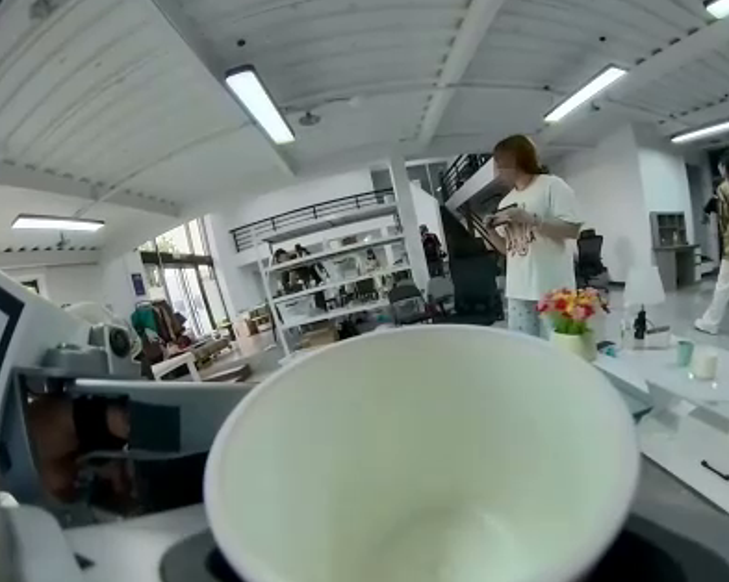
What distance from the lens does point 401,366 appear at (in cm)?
10.6

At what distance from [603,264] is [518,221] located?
4.471m

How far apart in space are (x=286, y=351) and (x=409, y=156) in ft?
10.566

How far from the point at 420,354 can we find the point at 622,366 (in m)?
0.666

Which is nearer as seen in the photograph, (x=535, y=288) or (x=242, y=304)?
(x=535, y=288)

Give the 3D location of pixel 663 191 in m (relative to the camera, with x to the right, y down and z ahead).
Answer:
(4.467, -1.907, 2.911)

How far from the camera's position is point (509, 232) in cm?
128.8

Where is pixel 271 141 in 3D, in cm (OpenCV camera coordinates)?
(-102.7, -161.4, 302.1)

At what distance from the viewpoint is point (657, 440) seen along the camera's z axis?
2.130ft

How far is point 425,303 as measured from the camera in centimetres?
342.4

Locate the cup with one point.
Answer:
[423,492]

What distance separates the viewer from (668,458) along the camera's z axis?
0.543 m

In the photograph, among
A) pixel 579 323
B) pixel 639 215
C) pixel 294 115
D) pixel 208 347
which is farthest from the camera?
pixel 208 347

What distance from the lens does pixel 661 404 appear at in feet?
2.541

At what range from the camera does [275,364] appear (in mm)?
4080

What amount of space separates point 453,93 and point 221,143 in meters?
2.504

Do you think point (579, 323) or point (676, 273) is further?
point (676, 273)

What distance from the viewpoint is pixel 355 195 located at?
522.0 centimetres
